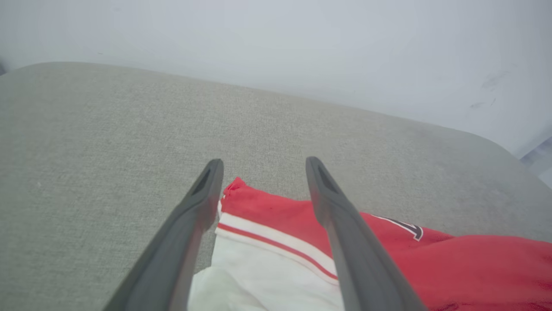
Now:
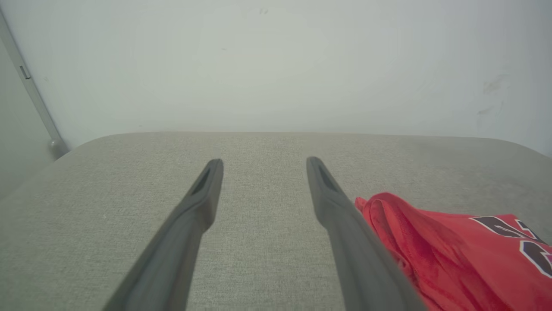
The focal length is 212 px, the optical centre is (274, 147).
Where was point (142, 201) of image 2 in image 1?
[94, 166]
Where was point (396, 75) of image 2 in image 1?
[408, 49]
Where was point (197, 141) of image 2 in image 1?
[172, 89]
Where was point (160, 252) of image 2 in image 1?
on the gripper
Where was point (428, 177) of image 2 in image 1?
[428, 174]
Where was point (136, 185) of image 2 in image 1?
[85, 141]
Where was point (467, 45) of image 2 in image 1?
[486, 33]
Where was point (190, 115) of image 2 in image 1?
[164, 51]
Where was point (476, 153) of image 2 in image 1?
[469, 152]
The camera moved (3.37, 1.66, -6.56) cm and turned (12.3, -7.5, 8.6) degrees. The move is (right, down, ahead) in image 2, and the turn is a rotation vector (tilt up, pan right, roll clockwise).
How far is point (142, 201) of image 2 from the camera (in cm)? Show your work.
Same point in image 1: (94, 166)
Lens distortion: small
Corrected for the turn = (94, 166) rotated by (-12.3, 7.5, -8.6) degrees = (137, 233)
Parallax in y = 233 - 201 = 32 px
Pixels from centre = 233 - 147 = 86 px
Depth = (focal length * move down - pixels from centre * move ahead) / parallax = (212 * 1.66 - 86 * (-6.56)) / 32 = (351.92 - (-564.16)) / 32 = 916.08 / 32 = 28.6 cm
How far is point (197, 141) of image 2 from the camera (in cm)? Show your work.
Same point in image 1: (172, 89)
Lens distortion: small
Corrected for the turn = (172, 89) rotated by (-12.3, 7.5, -8.6) degrees = (203, 150)
Parallax in y = 150 - 141 = 9 px, too small to triangulate
Estimated depth: about 43.6 cm
